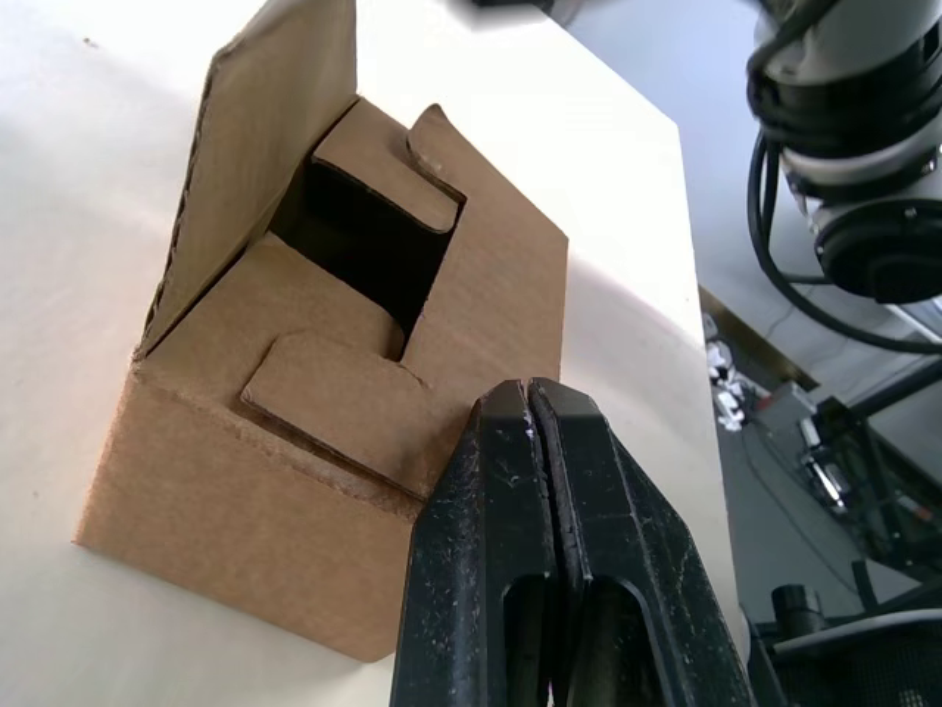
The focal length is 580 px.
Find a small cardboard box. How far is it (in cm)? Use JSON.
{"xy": [273, 419], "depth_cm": 8.3}
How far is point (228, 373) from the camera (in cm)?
8.4
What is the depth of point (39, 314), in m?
0.131
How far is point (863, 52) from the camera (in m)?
0.184
